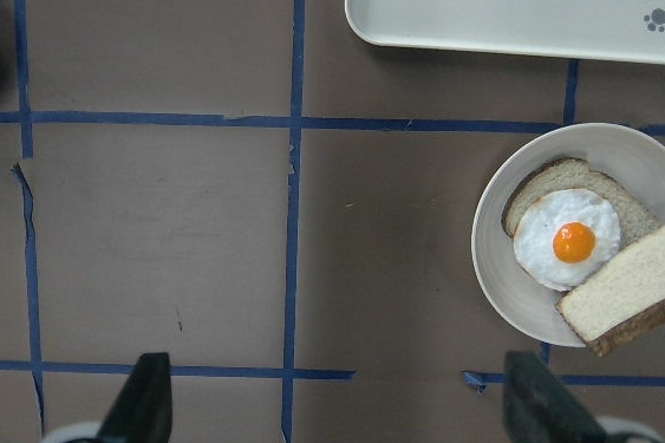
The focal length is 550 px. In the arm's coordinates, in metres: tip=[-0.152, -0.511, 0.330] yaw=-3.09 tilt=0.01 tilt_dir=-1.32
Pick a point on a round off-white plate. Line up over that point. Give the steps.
Round off-white plate: at (619, 150)
Where the gripper would land: (307, 195)
Gap right in the image ≈ 0.269 m
Gap up in the image ≈ 0.036 m
Image right, in the arm's axes = (cos(yaw), sin(yaw)) = (cos(-3.09), sin(-3.09)) = (-0.999, -0.052)
Image up, in the arm's axes = (-sin(yaw), cos(yaw)) = (0.052, -0.999)
Move = gap right × image right + gap up × image up = 0.269 × (-0.999, -0.052) + 0.036 × (0.052, -0.999) = (-0.267, -0.050) m
Target = tip + move = (-0.152, -0.511) + (-0.267, -0.050) = (-0.419, -0.561) m
Length of the move = √((-0.267)² + (-0.050)²) = 0.272 m
Lined up already (within 0.02 m)? 0.272 ≥ 0.02, so no
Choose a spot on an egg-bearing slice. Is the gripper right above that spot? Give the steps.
Egg-bearing slice: at (566, 238)
Where the gripper would land: (307, 195)
Gap right in the image ≈ 0.218 m
Gap up in the image ≈ -0.036 m
Image right, in the arm's axes = (cos(yaw), sin(yaw)) = (cos(-3.09), sin(-3.09)) = (-0.999, -0.052)
Image up, in the arm's axes = (-sin(yaw), cos(yaw)) = (0.052, -0.999)
Move = gap right × image right + gap up × image up = 0.218 × (-0.999, -0.052) + (-0.036) × (0.052, -0.999) = (-0.220, 0.025) m
Target = tip + move = (-0.152, -0.511) + (-0.220, 0.025) = (-0.372, -0.486) m
Length of the move = √((-0.220)² + 0.025²) = 0.221 m
Lined up (within 0.02 m)? 0.221 ≥ 0.02, so no
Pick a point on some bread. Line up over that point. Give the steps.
Bread: at (619, 304)
Where the gripper would land: (307, 195)
Gap right in the image ≈ 0.246 m
Gap up in the image ≈ -0.083 m
Image right, in the arm's axes = (cos(yaw), sin(yaw)) = (cos(-3.09), sin(-3.09)) = (-0.999, -0.052)
Image up, in the arm's axes = (-sin(yaw), cos(yaw)) = (0.052, -0.999)
Move = gap right × image right + gap up × image up = 0.246 × (-0.999, -0.052) + (-0.083) × (0.052, -0.999) = (-0.250, 0.070) m
Target = tip + move = (-0.152, -0.511) + (-0.250, 0.070) = (-0.402, -0.441) m
Length of the move = √((-0.250)² + 0.070²) = 0.260 m
Lined up already (within 0.02 m)? 0.260 ≥ 0.02, so no
